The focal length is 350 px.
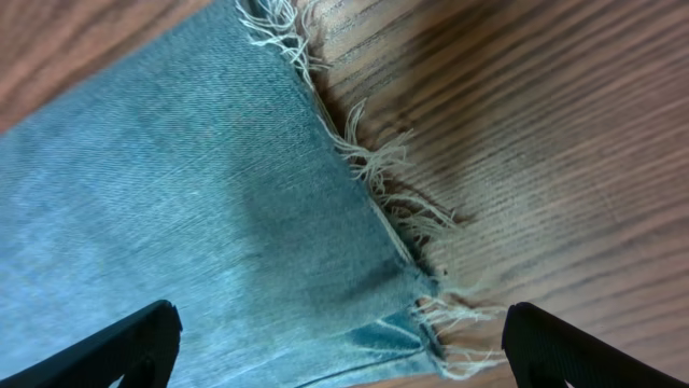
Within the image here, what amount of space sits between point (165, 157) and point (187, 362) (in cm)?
13.1

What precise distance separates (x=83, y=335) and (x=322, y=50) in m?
0.21

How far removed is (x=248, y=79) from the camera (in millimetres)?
115

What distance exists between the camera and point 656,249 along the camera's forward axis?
0.13 meters

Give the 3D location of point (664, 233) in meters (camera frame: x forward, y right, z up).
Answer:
(0.123, 0.115, -0.015)

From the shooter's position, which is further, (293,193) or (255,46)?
(293,193)

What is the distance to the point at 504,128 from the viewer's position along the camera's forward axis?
113 millimetres

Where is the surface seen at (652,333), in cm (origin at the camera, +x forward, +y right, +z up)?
(14.5, 13.0, -5.9)

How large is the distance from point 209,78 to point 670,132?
0.483ft

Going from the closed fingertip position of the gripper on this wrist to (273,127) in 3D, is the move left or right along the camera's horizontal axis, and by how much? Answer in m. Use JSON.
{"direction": "left", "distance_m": 0.023}

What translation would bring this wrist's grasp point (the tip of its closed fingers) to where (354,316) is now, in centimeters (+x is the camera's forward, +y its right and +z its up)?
(6.7, 0.6, -2.3)

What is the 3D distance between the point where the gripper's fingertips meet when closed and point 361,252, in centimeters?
5.0

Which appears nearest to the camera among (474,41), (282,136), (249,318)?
(474,41)

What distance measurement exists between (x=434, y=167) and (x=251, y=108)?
0.07 meters

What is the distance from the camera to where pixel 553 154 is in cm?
11.5

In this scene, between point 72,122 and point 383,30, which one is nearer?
point 383,30

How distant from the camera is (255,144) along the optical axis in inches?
4.99

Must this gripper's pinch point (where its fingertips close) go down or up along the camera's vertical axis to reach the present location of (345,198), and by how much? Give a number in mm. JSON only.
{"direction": "up", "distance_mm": 32}

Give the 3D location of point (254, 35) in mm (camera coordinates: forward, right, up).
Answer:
(107, -27, 48)

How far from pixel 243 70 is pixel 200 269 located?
0.315 ft

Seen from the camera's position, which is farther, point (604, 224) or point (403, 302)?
point (403, 302)

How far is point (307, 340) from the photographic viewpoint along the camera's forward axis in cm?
17.6

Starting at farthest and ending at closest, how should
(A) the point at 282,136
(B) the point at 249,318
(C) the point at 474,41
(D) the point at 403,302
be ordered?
1. (B) the point at 249,318
2. (D) the point at 403,302
3. (A) the point at 282,136
4. (C) the point at 474,41

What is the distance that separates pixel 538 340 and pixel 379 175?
0.228 feet

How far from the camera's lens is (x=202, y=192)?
141 mm

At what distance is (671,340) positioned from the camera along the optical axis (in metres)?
0.14

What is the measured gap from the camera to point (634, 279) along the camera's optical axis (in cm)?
13.4
